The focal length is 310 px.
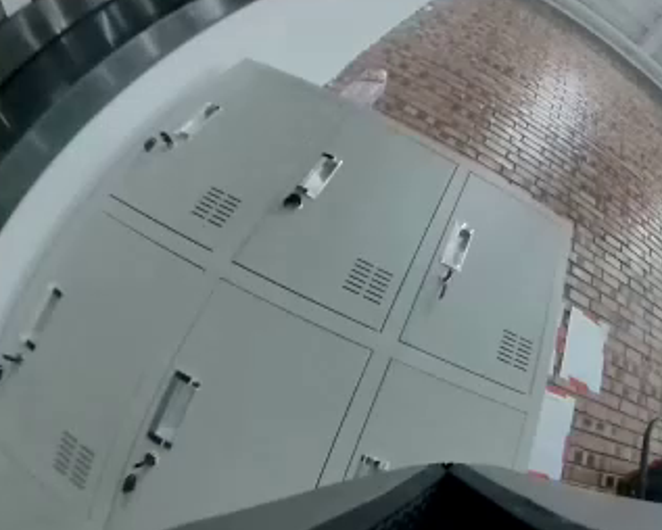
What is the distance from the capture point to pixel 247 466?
1.299 ft

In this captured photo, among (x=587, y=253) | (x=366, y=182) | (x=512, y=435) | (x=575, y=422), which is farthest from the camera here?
(x=587, y=253)

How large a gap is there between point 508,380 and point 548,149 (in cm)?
141.1

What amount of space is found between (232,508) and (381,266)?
419 mm

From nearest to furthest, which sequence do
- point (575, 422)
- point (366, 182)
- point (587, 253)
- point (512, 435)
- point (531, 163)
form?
point (512, 435) → point (366, 182) → point (575, 422) → point (587, 253) → point (531, 163)

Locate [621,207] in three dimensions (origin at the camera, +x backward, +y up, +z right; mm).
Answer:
(-1185, 364, 1473)

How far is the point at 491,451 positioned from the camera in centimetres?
39.4

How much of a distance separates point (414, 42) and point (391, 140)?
1.370 m

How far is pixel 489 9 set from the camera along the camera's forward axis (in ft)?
6.467

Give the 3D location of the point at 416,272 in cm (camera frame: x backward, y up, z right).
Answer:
(-52.3, -1.1, 14.2)

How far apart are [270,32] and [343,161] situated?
0.539m

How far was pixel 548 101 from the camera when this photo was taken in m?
1.493

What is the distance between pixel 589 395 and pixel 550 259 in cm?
69.9

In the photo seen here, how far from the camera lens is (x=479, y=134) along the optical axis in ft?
4.215

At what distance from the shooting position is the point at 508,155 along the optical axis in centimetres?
124.5

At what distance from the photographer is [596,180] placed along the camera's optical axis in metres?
1.247

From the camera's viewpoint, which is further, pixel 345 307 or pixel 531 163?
pixel 531 163

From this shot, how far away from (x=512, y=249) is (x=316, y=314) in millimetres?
398

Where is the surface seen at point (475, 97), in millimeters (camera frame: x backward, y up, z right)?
(-1404, 880, 661)

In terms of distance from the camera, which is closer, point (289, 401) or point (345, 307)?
point (289, 401)

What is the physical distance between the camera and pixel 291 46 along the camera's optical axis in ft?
3.147

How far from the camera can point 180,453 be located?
1.314 feet

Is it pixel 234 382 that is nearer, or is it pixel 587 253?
pixel 234 382
